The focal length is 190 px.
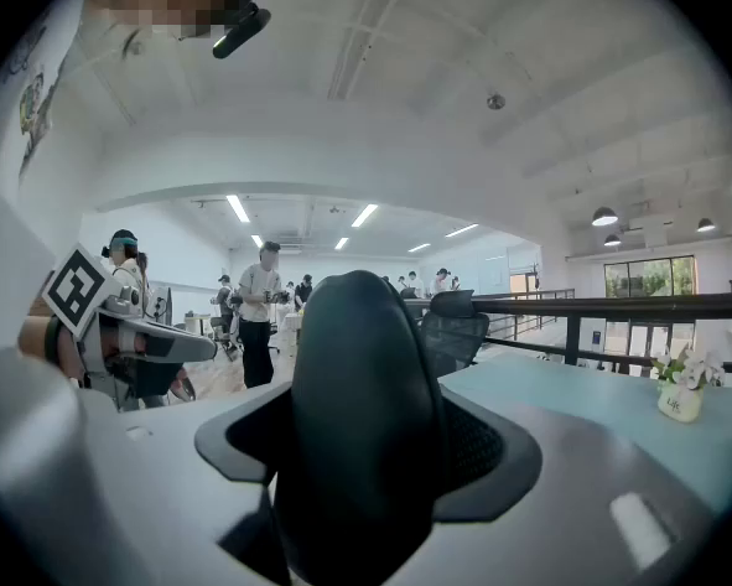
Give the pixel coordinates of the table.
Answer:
[590,402]

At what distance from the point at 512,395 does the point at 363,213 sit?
3857 mm

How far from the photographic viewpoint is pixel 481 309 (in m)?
0.974

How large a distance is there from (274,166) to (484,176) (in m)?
2.991

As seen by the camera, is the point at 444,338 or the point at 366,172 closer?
the point at 444,338

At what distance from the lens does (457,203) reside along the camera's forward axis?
2.326m

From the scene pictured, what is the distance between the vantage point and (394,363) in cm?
8.0

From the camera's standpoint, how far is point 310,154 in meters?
1.471

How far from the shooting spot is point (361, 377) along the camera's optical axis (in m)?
0.077

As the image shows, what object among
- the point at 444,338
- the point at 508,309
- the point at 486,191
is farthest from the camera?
the point at 486,191

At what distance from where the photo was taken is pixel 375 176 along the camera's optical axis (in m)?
1.774

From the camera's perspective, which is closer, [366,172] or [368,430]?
[368,430]

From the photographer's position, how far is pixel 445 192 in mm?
2195

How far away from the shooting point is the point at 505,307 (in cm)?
84.5

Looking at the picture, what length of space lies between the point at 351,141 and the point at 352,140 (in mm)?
19

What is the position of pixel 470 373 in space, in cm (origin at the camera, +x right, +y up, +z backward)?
(40.3, -31.4, -63.9)

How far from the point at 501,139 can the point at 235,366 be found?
573.2 cm

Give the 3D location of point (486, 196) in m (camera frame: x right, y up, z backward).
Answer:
(1.930, 1.558, -2.507)
